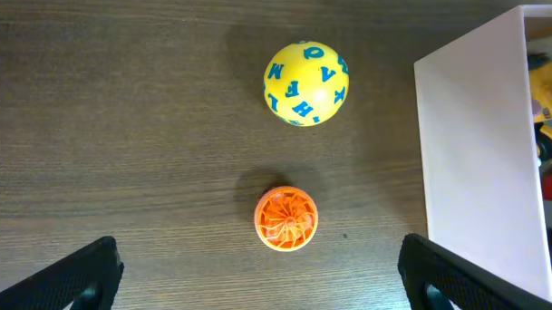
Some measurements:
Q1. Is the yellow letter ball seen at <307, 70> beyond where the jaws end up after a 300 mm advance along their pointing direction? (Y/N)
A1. N

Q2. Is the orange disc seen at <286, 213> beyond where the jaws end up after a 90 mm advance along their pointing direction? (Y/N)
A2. Y

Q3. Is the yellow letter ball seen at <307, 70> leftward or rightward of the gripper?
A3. I'd say right.

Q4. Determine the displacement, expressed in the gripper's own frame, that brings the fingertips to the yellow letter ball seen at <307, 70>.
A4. In the end effector's own frame, reaching the yellow letter ball seen at <307, 70> takes a move of 3.2 cm to the right, 3.1 cm up and 13.7 cm forward.

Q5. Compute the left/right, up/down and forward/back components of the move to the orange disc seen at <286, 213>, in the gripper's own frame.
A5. The TCP reaches the orange disc seen at <286, 213> after a tool-frame translation of 1.9 cm to the right, 7.7 cm down and 11.6 cm forward.

